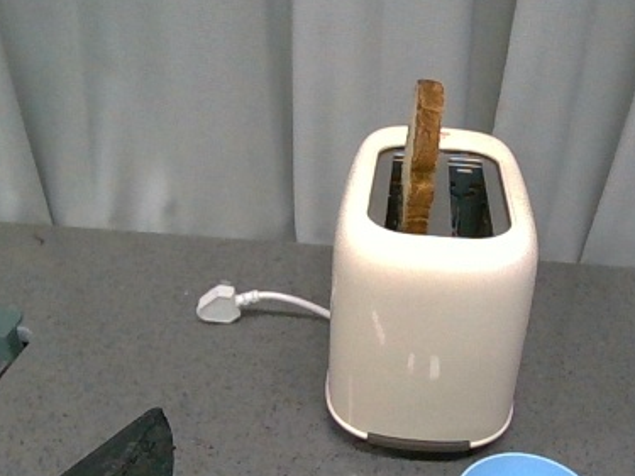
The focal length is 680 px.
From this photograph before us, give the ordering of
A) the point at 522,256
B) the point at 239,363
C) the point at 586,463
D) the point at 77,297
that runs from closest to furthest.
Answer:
the point at 522,256 → the point at 586,463 → the point at 239,363 → the point at 77,297

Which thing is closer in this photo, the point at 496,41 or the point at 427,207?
the point at 427,207

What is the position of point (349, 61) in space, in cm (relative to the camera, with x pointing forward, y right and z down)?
(64.7, 3.1, -16.2)

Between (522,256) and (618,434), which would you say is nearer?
(522,256)

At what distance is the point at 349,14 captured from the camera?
627 mm

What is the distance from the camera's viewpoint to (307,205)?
72.1 centimetres

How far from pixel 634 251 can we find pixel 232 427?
1.499ft

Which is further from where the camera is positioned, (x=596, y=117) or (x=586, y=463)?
(x=596, y=117)

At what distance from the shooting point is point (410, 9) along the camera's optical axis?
61.7 centimetres

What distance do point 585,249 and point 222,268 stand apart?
1.235 ft

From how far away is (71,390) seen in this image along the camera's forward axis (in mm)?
532

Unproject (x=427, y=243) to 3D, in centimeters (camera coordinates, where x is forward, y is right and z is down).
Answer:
(39.6, 6.5, 0.3)

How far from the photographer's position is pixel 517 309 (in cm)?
40.7

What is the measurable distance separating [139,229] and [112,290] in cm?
13.2

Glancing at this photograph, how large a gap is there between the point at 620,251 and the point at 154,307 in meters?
0.472

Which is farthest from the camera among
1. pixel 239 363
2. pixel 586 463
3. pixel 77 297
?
pixel 77 297

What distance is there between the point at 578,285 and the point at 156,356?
0.413 metres

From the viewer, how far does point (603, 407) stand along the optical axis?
50.4cm

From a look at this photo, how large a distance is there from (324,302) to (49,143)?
34.4 cm

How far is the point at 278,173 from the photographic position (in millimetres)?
722

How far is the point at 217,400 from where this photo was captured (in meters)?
0.516

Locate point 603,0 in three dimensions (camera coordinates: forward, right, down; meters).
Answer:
(0.590, 0.250, -0.207)

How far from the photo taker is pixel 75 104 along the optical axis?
0.723m
